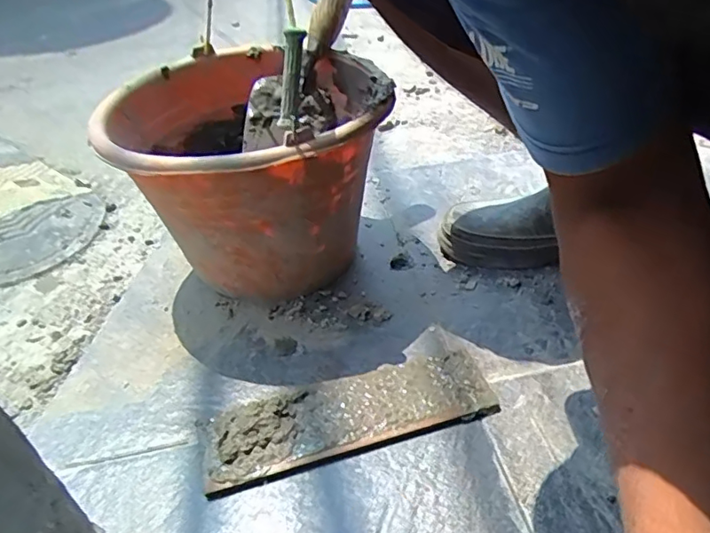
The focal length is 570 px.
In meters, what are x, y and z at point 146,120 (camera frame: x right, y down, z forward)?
(-0.218, -0.153, 0.606)

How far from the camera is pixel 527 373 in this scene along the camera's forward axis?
50.9 cm

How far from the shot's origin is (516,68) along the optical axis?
0.30 meters

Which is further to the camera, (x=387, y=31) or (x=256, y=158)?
(x=387, y=31)

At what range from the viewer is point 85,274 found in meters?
1.02

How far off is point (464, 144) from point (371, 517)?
0.86 meters

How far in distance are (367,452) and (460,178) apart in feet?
1.48

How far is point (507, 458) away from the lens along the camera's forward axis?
44.3 cm

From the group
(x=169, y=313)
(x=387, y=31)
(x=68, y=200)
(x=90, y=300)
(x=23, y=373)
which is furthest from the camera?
(x=387, y=31)

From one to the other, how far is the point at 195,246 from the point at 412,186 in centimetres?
33.2

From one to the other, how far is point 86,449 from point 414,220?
43.4 centimetres

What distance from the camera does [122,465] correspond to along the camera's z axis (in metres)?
0.47

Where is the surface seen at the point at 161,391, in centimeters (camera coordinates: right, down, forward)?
(-17.9, 11.5, 52.6)

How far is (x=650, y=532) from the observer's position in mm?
247

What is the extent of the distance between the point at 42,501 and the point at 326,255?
35.8cm

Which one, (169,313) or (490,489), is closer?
(490,489)

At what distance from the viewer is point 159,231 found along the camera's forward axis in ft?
3.54

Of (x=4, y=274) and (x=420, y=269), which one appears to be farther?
(x=4, y=274)

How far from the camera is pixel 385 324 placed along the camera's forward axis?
0.57 m

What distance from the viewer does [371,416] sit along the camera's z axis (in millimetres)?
474

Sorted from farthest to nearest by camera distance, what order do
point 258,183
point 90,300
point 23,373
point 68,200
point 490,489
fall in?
1. point 68,200
2. point 90,300
3. point 23,373
4. point 258,183
5. point 490,489

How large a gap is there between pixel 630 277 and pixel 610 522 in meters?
0.20

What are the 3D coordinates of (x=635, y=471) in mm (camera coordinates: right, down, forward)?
(135, 98, 265)
